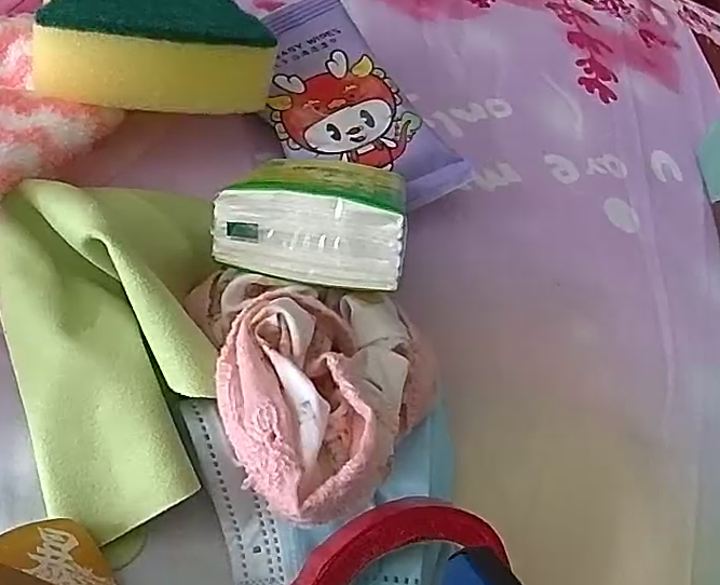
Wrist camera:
farther object (pixel [579, 174] | pixel [141, 508]):
pixel [579, 174]
lens-to-pixel [65, 135] distance:
18 centimeters
more distant of pixel [670, 233] / pixel [419, 472]:
pixel [670, 233]
real distance pixel [65, 276] to pixel [141, 508]:
6 centimeters
pixel [65, 276] distance from lens:
16 centimeters
camera depth of pixel [287, 581]:
16 centimeters
